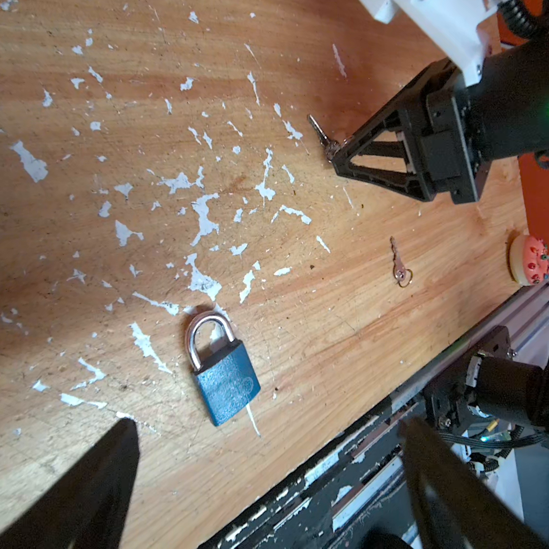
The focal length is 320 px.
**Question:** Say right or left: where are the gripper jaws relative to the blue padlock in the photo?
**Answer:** right

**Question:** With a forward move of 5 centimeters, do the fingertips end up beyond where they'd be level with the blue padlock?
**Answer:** nope

